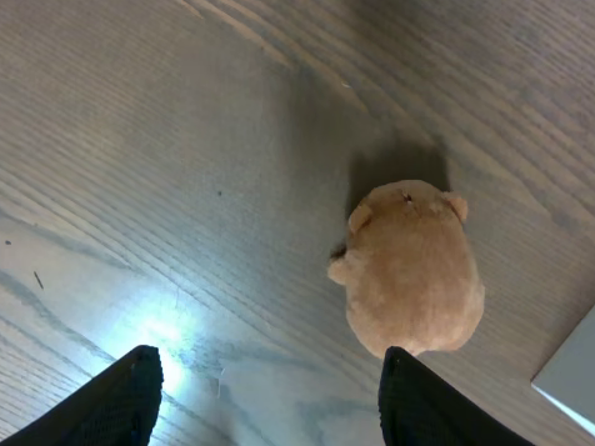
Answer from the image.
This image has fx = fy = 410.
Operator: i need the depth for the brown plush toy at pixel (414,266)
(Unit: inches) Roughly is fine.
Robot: Its depth is about 9 in.
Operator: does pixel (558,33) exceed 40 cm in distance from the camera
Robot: no
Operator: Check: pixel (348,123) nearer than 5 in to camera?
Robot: no
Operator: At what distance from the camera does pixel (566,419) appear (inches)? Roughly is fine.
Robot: 13 in or so.
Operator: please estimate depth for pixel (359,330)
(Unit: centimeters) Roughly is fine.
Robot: Close to 25 cm.
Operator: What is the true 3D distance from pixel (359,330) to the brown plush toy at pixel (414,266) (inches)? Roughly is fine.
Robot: Roughly 2 in.
